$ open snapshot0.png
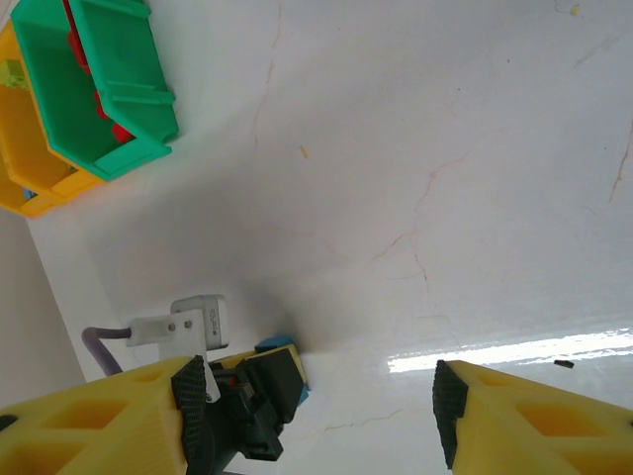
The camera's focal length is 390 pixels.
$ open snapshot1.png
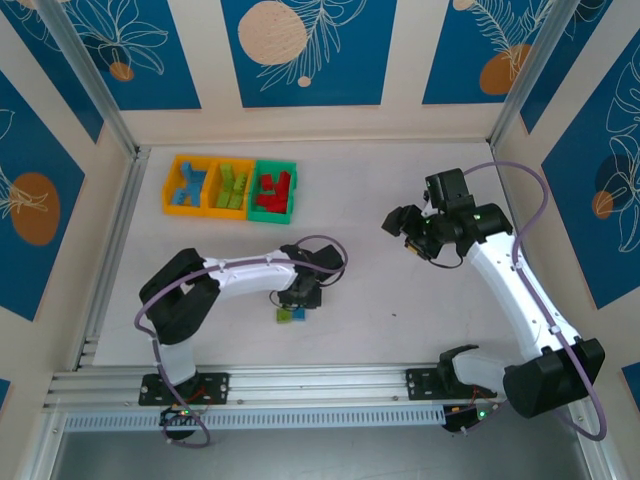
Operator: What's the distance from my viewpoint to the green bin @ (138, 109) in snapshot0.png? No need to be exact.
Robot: 36 cm.
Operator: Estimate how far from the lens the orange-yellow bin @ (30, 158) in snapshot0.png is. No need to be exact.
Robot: 49 cm from the camera.
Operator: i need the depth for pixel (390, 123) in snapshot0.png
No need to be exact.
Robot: Pixel (390, 123) in snapshot0.png sits about 28 cm away.
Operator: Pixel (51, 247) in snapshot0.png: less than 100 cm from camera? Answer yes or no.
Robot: yes
